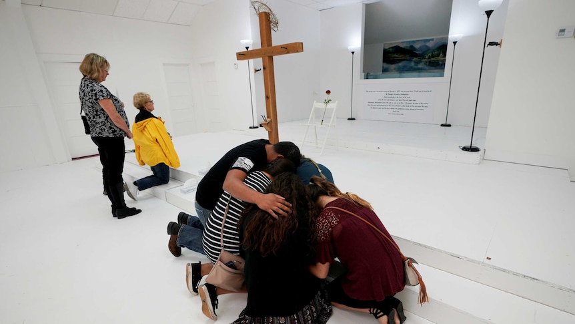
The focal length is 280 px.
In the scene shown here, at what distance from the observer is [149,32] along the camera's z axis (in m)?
5.75

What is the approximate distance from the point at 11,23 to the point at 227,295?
211 inches

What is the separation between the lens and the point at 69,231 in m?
2.52

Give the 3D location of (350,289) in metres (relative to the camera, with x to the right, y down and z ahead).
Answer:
(0.31, 0.62, 1.35)

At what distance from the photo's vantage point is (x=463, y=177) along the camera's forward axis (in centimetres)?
289

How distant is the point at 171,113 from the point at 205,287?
5713 mm

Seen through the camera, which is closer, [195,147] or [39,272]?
[39,272]

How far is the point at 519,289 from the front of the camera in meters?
1.46

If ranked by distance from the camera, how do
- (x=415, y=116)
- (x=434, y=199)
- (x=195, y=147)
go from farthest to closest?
(x=415, y=116)
(x=195, y=147)
(x=434, y=199)

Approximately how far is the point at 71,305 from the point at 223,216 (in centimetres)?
115

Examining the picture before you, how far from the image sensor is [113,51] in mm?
5340

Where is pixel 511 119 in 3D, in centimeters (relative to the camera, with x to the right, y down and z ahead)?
(254, -48, 315)

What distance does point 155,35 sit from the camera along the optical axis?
5867 millimetres

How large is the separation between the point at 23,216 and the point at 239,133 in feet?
12.0

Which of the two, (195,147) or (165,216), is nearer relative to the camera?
(165,216)

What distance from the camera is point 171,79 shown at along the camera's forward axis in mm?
6336

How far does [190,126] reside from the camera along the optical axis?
22.6ft

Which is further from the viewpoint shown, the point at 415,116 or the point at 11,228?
the point at 415,116

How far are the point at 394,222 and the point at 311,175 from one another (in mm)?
804

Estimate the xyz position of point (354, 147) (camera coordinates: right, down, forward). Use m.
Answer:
(1.01, -0.21, 4.21)

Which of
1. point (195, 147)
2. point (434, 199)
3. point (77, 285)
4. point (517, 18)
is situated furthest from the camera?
point (195, 147)

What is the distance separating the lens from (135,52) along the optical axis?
18.5 ft

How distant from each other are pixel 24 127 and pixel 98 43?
1928 millimetres
